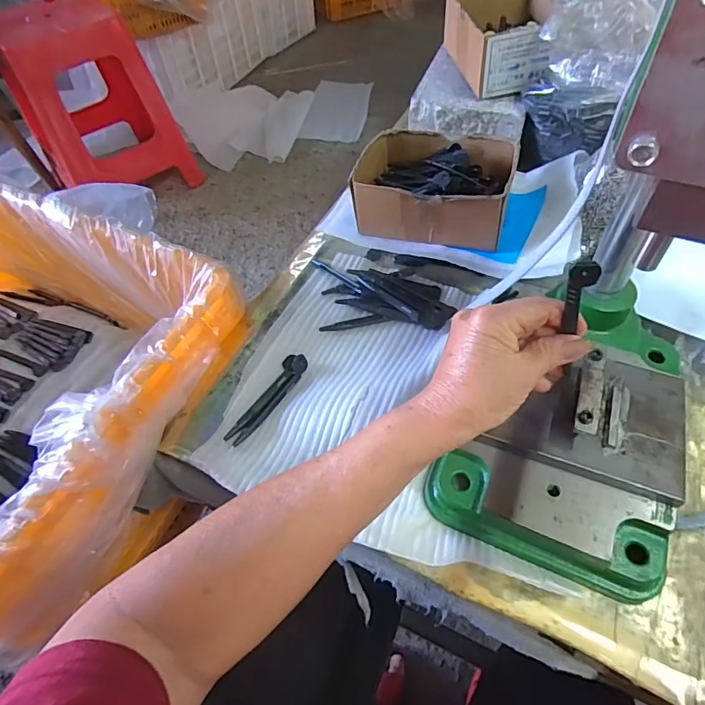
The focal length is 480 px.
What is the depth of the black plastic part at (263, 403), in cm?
41.9
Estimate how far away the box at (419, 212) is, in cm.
52.8
